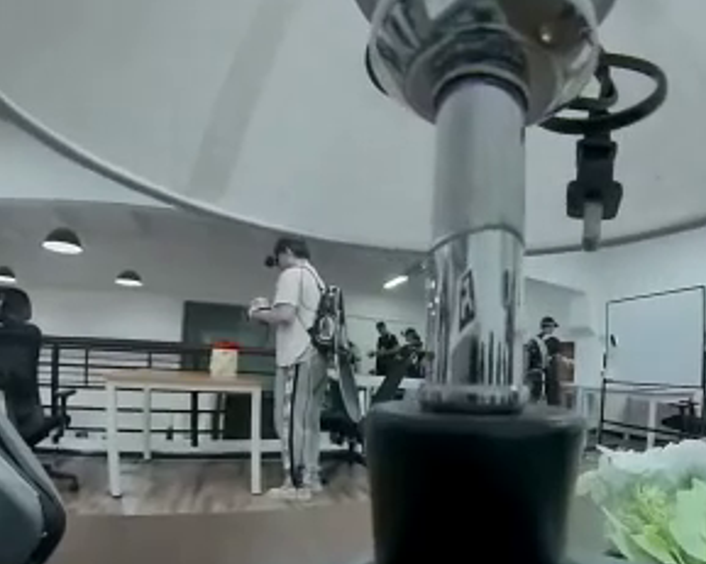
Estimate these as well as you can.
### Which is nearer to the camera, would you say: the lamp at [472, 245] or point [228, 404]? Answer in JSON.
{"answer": "lamp at [472, 245]"}

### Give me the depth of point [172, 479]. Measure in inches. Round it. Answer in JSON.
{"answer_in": 96}

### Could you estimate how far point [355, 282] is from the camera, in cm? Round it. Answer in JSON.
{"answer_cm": 447}

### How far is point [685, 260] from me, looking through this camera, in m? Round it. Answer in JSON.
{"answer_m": 3.02}

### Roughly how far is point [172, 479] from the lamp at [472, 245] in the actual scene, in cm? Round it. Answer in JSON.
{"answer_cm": 305}

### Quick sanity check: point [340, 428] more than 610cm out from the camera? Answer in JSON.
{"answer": false}

